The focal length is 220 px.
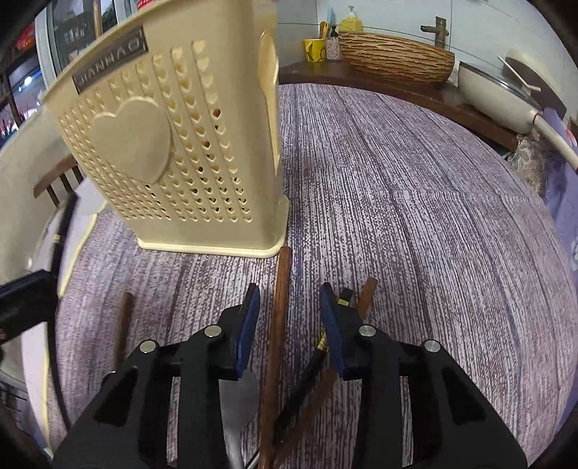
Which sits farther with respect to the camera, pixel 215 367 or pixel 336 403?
pixel 336 403

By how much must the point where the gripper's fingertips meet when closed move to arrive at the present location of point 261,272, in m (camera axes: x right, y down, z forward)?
(-0.020, -0.010, 0.016)

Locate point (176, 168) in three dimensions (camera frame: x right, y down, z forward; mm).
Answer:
(-55, -32, 95)

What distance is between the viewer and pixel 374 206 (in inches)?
6.82

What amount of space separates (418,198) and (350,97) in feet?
0.92

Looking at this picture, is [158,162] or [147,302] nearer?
[158,162]

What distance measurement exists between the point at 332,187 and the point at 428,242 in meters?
0.09

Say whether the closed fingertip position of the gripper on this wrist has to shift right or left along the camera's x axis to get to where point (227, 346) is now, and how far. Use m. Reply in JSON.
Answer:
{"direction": "left", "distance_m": 0.024}

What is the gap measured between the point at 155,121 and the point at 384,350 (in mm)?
125

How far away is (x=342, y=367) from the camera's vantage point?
0.06 m

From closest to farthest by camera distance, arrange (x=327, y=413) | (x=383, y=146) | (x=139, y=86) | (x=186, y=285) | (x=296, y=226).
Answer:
(x=139, y=86) < (x=327, y=413) < (x=186, y=285) < (x=296, y=226) < (x=383, y=146)

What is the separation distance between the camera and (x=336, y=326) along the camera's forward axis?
0.265 feet

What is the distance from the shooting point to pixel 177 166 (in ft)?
0.31

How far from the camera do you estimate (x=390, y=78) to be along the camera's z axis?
1.488 feet

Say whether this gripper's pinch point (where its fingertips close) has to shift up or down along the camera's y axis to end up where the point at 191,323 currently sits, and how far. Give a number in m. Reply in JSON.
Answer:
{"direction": "down", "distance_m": 0.021}

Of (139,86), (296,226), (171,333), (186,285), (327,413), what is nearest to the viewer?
(139,86)

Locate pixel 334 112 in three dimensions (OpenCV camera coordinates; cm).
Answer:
(6.7, -18.3, 29.6)

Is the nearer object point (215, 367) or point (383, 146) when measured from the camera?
point (215, 367)

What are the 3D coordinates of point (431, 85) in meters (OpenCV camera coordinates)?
(0.402, -0.421, 0.432)

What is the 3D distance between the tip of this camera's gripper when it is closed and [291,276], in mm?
15

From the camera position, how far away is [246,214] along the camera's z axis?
4.74 inches

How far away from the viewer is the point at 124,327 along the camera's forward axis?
0.12 m

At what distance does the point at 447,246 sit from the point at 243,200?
15.4 centimetres

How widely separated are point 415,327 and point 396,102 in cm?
40.6

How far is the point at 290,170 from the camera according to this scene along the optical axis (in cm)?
21.0

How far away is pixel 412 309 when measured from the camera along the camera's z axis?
11.9 centimetres

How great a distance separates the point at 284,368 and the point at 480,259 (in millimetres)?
169
